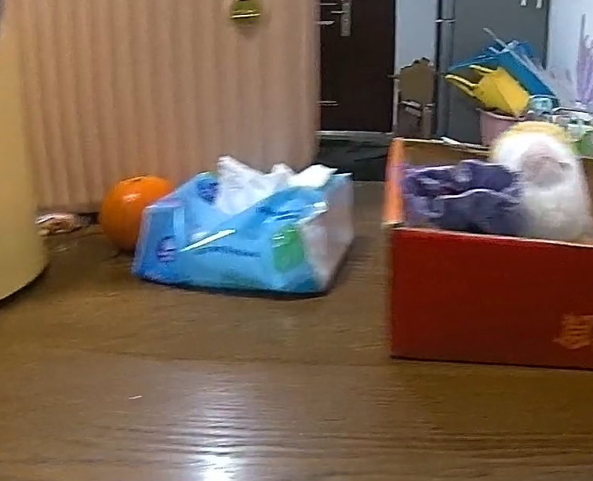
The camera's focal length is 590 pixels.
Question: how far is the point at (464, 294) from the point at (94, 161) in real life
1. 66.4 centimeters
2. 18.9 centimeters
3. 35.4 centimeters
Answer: 3

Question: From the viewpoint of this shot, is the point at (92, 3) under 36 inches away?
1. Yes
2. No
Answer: 1

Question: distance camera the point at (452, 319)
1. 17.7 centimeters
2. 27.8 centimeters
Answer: 2

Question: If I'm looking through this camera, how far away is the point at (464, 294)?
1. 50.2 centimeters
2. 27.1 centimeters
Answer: 2

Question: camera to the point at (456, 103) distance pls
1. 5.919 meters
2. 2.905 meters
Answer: 2

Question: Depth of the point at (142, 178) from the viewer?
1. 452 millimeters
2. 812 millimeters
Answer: 1

